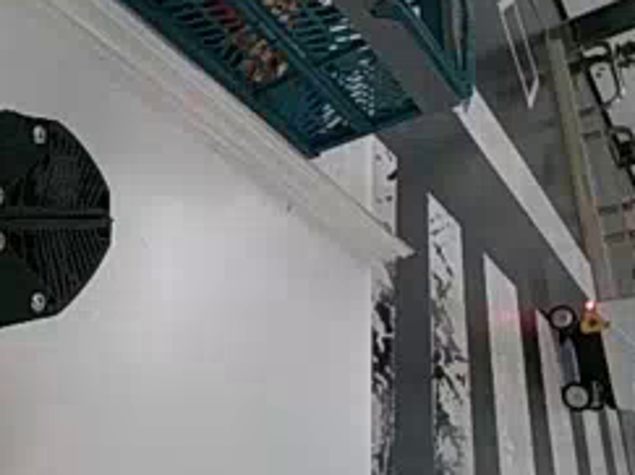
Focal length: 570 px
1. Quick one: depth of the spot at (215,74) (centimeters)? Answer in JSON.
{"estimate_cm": 43.7}
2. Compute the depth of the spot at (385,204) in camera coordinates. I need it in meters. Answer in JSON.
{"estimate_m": 2.438}
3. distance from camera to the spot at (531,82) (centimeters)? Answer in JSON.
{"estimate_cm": 617.6}
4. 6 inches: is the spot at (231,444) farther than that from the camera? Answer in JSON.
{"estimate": true}
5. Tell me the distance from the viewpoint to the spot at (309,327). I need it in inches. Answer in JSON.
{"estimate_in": 18.8}
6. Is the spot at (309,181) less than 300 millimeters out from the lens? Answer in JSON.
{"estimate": false}
